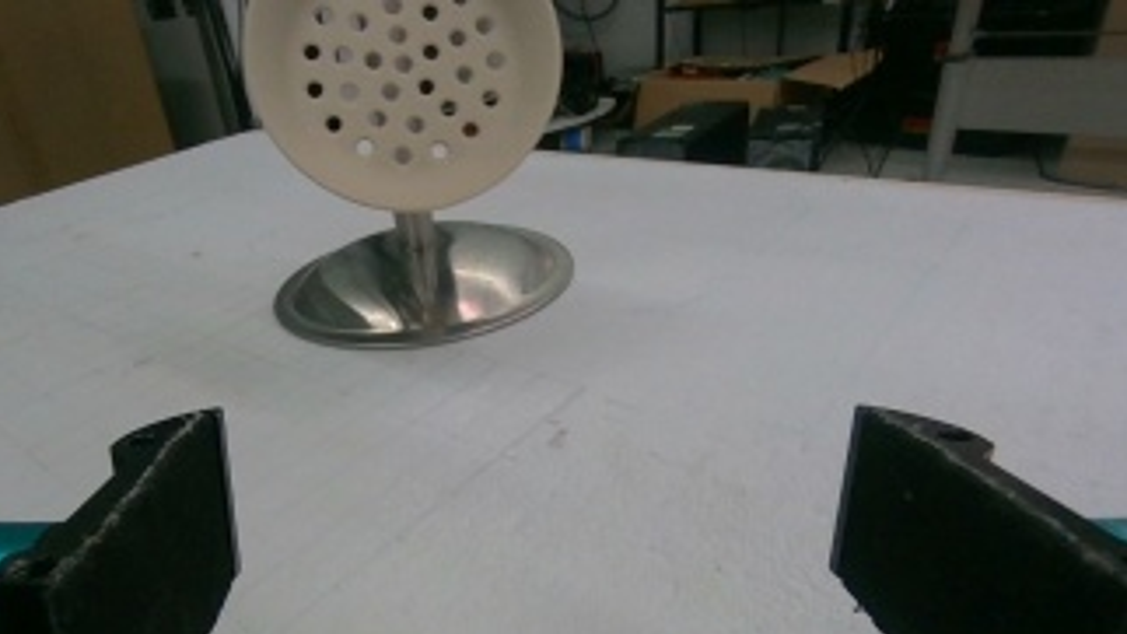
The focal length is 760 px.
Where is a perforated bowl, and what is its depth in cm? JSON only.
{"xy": [400, 85], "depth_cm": 29.3}
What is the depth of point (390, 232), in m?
0.419
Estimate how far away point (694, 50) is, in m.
3.201
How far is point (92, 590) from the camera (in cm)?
6.7
